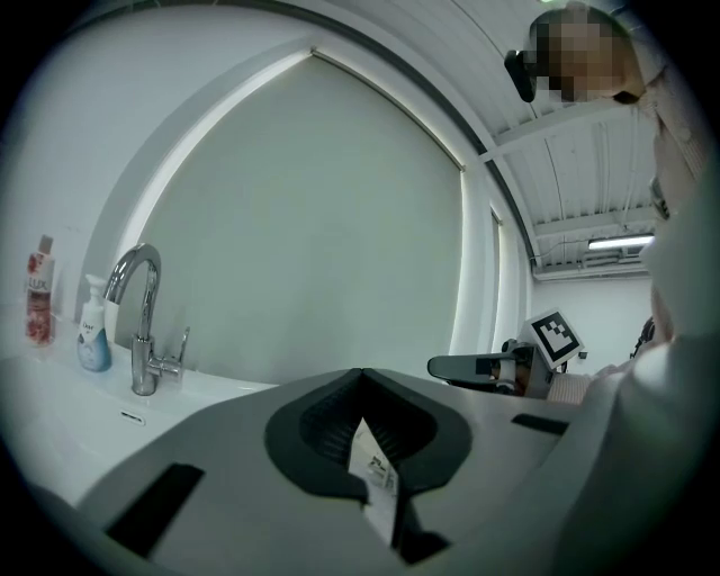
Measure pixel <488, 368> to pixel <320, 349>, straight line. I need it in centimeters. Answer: 48.7 centimetres
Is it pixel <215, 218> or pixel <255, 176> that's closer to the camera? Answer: pixel <215, 218>
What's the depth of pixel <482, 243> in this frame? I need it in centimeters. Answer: 103.9 centimetres
